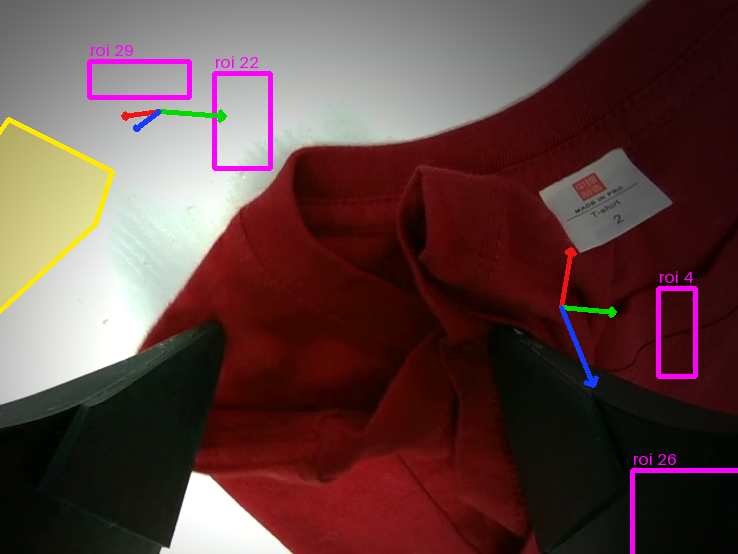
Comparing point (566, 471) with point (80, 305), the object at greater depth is point (80, 305).
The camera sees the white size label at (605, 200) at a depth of 4.7 inches.
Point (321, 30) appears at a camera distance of 4.6 inches.
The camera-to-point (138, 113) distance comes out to 4.9 inches.
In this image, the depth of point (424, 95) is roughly 4.8 inches.
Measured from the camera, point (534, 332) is 5.0 inches away.
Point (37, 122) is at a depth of 4.9 inches.
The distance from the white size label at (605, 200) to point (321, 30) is 3.5 inches.
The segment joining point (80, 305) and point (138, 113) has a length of 2.6 inches.
